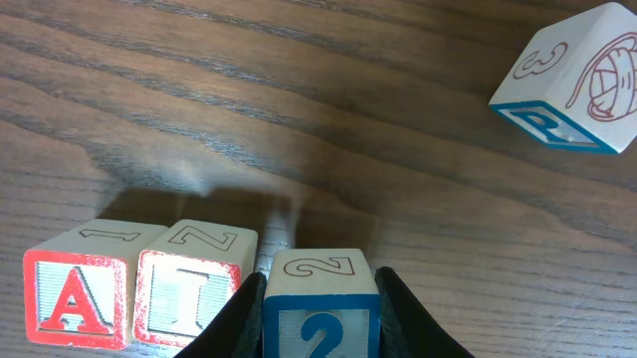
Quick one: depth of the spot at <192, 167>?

11.8cm.

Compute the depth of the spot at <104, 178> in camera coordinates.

11.8cm.

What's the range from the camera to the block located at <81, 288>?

9.3cm.

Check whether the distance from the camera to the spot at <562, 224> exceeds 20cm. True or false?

False.

